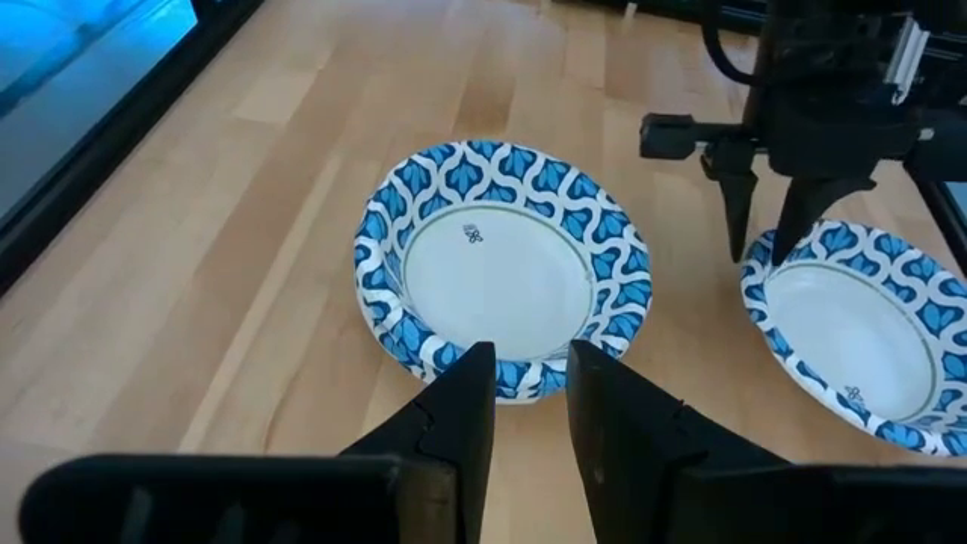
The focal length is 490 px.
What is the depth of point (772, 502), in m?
0.041
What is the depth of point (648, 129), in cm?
31.5
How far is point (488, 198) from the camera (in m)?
0.370
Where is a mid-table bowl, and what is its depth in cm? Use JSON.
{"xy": [502, 272], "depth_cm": 35.2}
